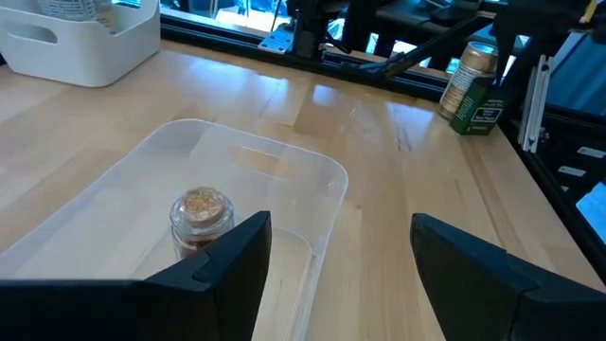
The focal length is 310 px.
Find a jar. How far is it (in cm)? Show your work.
Location: (203, 208)
Opposite edges: (172, 234), (226, 198)
Size in the image = √((226 − 172)² + (234 − 198)²) = 65 px
Physical size ≈ 4.0 cm
Distance from the camera = focal length × physical size / size in the image = 310 × 4.0 / 65 = 19.1 cm
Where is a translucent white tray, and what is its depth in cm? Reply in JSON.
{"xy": [101, 240], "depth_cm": 23.1}
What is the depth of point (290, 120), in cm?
40.8
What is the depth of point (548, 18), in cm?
32.6
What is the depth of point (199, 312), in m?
0.053
